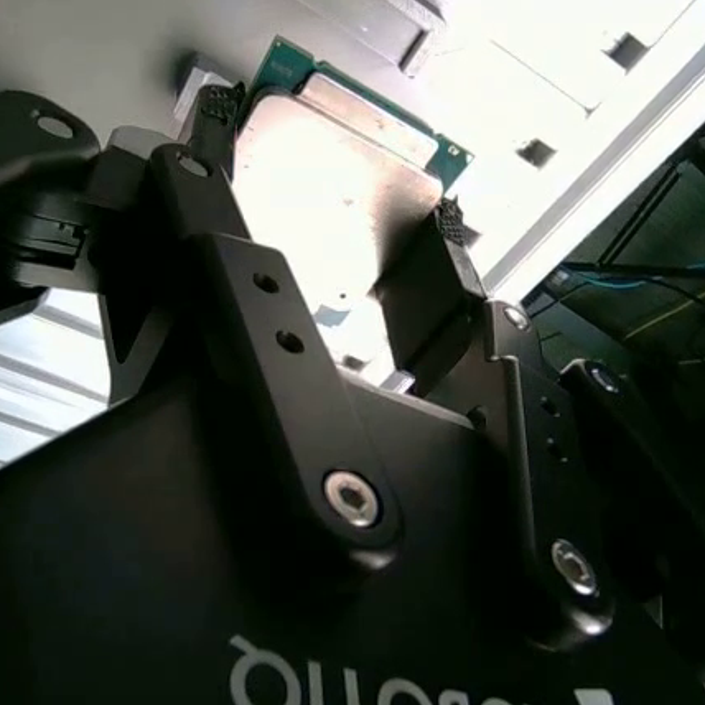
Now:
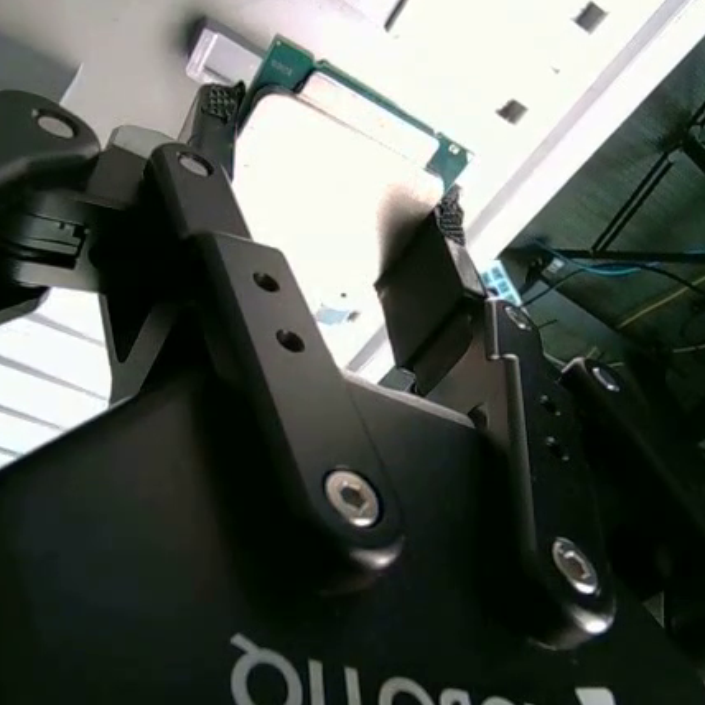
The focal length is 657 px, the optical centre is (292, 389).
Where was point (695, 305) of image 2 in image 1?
[701, 318]
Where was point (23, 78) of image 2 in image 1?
out of view
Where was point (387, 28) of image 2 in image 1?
[402, 67]
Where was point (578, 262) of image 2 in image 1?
[584, 275]
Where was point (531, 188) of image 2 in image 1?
[556, 235]
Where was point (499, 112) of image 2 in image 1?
[524, 154]
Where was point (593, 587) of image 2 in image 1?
on the gripper
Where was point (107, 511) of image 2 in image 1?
on the gripper
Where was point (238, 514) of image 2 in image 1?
on the gripper
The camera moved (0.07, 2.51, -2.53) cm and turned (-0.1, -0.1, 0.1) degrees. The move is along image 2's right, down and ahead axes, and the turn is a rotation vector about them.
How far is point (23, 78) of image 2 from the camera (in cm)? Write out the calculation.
Match in image 1: out of view, so can't triangulate
Estimated depth ≈ 21.9 cm
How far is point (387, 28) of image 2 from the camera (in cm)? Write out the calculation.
Match in image 1: (402, 67)
Lens distortion: small
Corrected for the turn = (402, 67) rotated by (0.1, 0.1, -0.1) degrees = (403, 65)
Disparity in y = 65 − 28 = 37 px
Pixels from centre = 65 − 389 = -324 px
Depth = (focal length × move down − pixels from centre × move ahead) / disparity = (657 × 2.51 − (-324) × (-2.53)) / 37 = (1649.07 − 819.72) / 37 = 829.35 / 37 = 22.4 cm
